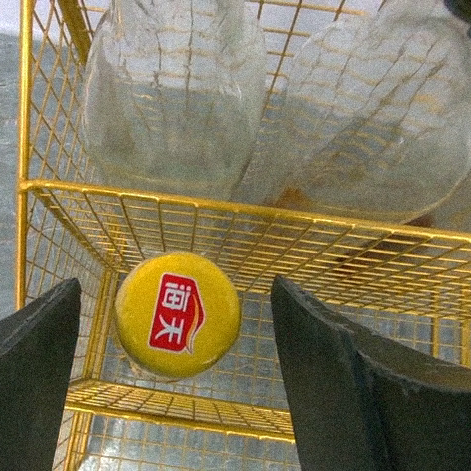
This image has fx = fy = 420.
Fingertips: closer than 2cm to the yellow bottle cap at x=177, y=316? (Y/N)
N
